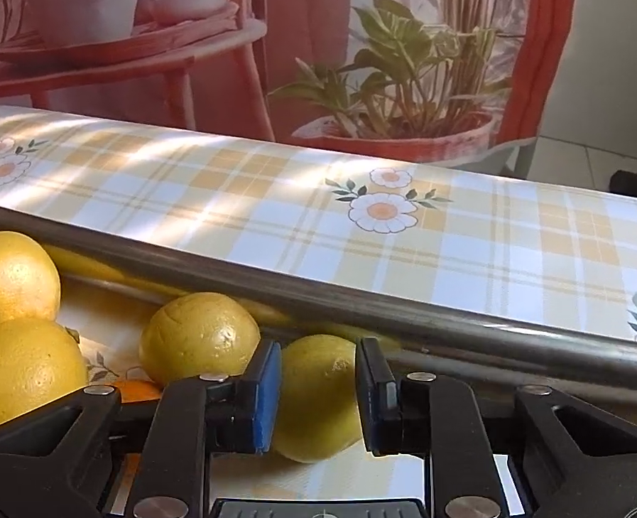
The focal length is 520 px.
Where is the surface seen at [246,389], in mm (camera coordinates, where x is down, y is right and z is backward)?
(25, -14, -101)

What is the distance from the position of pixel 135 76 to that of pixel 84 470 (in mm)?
598

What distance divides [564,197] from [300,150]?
0.574 ft

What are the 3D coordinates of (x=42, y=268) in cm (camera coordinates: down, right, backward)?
(0.5, -11.7, -20.5)

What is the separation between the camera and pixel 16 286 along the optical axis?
194 millimetres

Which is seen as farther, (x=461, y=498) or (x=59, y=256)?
(x=59, y=256)

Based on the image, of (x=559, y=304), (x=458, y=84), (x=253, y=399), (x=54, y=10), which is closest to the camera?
(x=253, y=399)

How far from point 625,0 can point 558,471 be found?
121.5 cm

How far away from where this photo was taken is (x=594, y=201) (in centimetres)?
30.6

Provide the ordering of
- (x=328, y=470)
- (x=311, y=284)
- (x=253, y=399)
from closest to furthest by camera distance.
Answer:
(x=253, y=399)
(x=328, y=470)
(x=311, y=284)

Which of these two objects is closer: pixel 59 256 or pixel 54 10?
pixel 59 256

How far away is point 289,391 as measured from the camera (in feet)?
0.556

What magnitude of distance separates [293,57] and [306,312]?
52.7cm

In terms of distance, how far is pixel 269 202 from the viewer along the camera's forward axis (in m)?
0.303

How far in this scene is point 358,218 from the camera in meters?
0.291

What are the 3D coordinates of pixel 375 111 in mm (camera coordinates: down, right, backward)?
(-211, 82, -742)

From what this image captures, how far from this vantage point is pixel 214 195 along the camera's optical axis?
307mm

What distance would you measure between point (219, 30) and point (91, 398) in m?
0.588

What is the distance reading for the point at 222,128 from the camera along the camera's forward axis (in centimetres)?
67.5

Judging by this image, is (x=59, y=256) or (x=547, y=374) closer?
(x=547, y=374)

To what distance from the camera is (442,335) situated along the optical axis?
0.661 feet

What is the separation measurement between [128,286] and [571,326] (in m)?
0.207

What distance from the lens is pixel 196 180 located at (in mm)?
319
